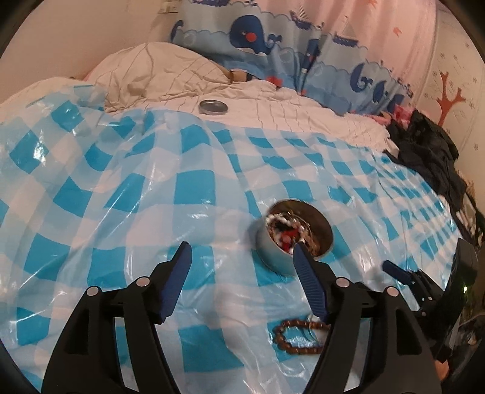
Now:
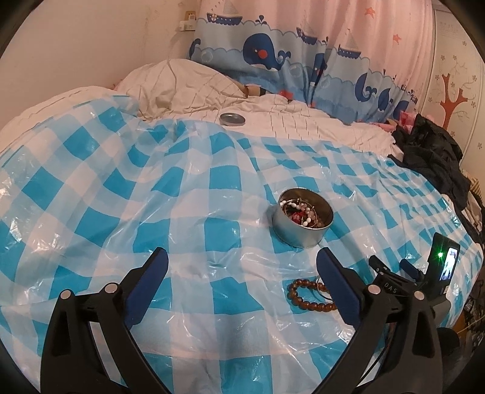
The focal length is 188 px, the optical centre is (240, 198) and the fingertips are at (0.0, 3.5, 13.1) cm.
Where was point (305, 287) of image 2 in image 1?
[294, 328]
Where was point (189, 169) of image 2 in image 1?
[152, 175]
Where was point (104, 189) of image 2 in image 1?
[55, 207]
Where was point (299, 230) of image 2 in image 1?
[289, 257]
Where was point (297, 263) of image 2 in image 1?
[285, 298]
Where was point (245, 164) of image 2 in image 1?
[222, 166]
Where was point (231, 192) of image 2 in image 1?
[201, 208]
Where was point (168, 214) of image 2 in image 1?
[123, 240]
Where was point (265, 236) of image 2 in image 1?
[247, 263]
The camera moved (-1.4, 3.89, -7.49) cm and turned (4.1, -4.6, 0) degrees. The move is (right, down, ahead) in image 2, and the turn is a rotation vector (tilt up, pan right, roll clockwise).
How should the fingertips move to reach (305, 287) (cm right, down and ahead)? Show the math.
Same point in image 1: (294, 328)
Lens distortion: too large to triangulate
Depth by eye ≈ 23.1 cm
Right of the camera ≈ 9.0 cm
Down from the camera ≈ 12.6 cm
From the fingertips = (right, down, depth) − fingertips = (9.0, 12.6, 23.1) − (0.0, 3.5, 13.1) = (9.0, 9.1, 10.0) cm
Between the fingers? no
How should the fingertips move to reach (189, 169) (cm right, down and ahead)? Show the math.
Same point in image 1: (152, 175)
Lens distortion: small
With the camera's turn undone = (152, 175) rotated by (-4.1, 4.6, 0) degrees = (170, 189)
Parallax in y = 189 − 169 = 20 px
Pixels from centre = 189 − 198 = -9 px
Depth = (focal length × move down − pixels from centre × move ahead) ÷ parallax = (188 × 3.89 − (-9) × (-7.49)) ÷ 20 = (731.32 − 67.41) ÷ 20 = 663.91 ÷ 20 = 33.2 cm
Right of the camera ≈ -9.3 cm
Down from the camera ≈ -5.2 cm
From the fingertips = (right, down, depth) − fingertips = (-9.3, -5.2, 33.2) − (0.0, 3.5, 13.1) = (-9.3, -8.7, 20.1) cm
Between the fingers? no
